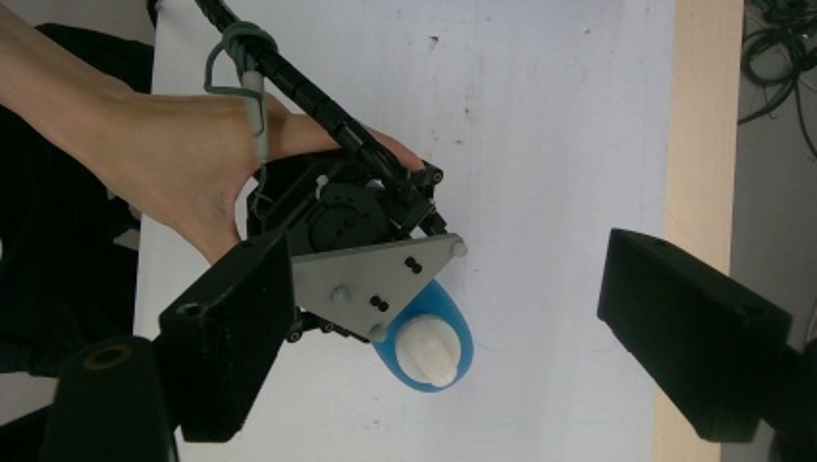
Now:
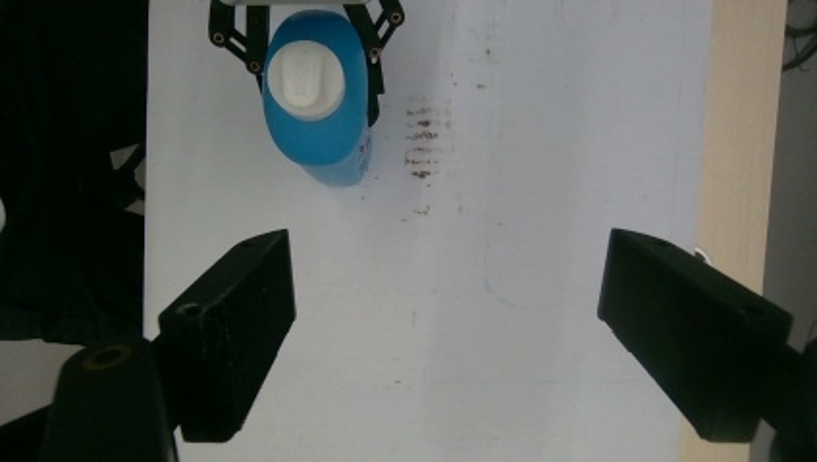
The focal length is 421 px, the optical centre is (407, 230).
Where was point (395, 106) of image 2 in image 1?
hidden
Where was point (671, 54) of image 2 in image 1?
[636, 116]
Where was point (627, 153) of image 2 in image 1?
[596, 205]
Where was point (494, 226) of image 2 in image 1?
[471, 272]
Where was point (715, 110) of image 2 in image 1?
[678, 167]
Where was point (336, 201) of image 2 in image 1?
hidden
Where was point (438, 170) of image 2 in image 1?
hidden
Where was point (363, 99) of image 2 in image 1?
moved
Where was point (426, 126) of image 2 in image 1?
hidden
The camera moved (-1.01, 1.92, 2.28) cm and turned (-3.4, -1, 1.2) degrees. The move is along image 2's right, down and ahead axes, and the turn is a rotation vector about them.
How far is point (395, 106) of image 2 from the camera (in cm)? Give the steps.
Same point in image 1: hidden, so can't triangulate
Estimated depth ≈ 37.2 cm
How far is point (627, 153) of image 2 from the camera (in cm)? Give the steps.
Same point in image 1: (596, 205)
Lens distortion: small
With the camera's turn undone = (596, 205) rotated by (3.4, 1, -1.2) degrees = (605, 175)
Shift in x = 605 - 627 = -22 px
Pixels from centre = 605 - 407 = 198 px
Depth = (focal length × move right - pixels from centre × move ahead) / shift = (421 × (-1.01) - 198 × 2.28) / (-22) = (-425.21 - 451.44) / (-22) = -876.65 / (-22) = 39.8 cm
